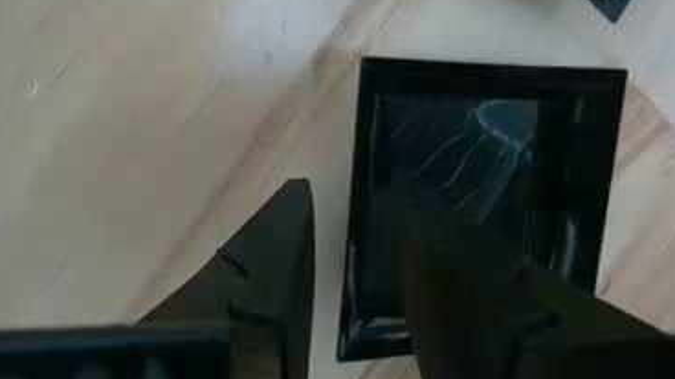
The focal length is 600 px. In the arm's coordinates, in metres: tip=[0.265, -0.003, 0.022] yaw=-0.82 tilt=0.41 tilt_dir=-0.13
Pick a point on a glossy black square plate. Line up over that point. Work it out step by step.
Glossy black square plate: pixel (486, 202)
Going straight down, the gripper lands at: (336, 191)
Gap right in the picture ≈ 0.036 m
Gap up in the picture ≈ -0.005 m
Picture right, in the arm's axes = (cos(yaw), sin(yaw)) = (cos(-0.82), sin(-0.82)) = (0.682, -0.731)
Picture up, in the arm's axes = (-sin(yaw), cos(yaw)) = (0.731, 0.682)
Move = gap right × picture right + gap up × picture up = 0.036 × (0.682, -0.731) + (-0.005) × (0.731, 0.682) = (0.021, -0.030) m
Goal = tip + move = (0.265, -0.003) + (0.021, -0.030) = (0.286, -0.033) m
Length of the move = √(0.021² + (-0.030)²) = 0.037 m
Lined up before moving (within 0.02 m)? 0.037 ≥ 0.02, so no
